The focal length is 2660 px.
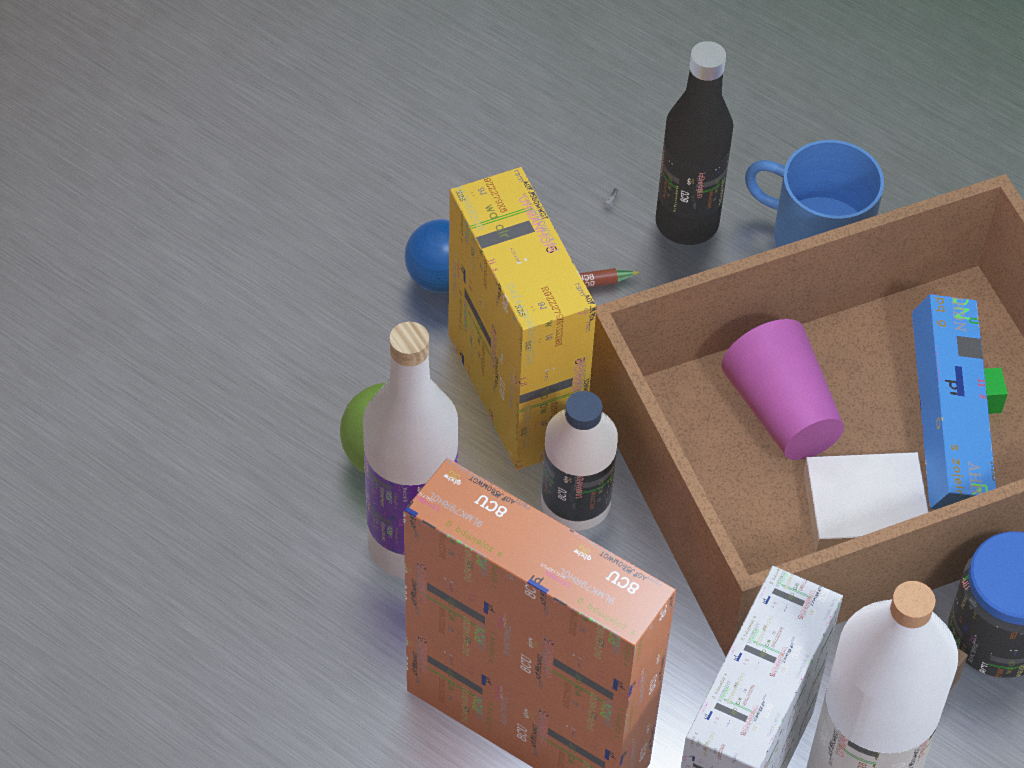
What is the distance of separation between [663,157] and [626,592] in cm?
59.1

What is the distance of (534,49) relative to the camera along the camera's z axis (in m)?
2.594

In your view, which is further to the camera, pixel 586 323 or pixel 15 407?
pixel 15 407

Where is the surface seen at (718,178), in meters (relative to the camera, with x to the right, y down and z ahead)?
(0.186, -0.185, 2.395)

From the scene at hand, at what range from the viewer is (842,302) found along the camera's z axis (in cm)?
241.0

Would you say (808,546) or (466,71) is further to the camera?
(466,71)

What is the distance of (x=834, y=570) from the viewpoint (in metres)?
2.155

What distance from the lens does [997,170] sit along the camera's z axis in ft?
8.276

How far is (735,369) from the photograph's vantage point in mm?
2318

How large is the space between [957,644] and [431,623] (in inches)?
17.96

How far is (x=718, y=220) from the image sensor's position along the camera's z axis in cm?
246.1

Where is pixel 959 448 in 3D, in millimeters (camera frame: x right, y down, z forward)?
(381, 55, 2267)

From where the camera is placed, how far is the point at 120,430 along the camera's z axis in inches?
91.87

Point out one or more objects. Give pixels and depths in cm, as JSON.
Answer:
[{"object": "bottle", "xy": [403, 443], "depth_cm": 209.3}]

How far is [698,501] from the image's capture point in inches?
85.24

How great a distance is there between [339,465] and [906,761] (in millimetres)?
580

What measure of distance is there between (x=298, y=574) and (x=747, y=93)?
2.224 feet

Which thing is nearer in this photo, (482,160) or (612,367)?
(612,367)
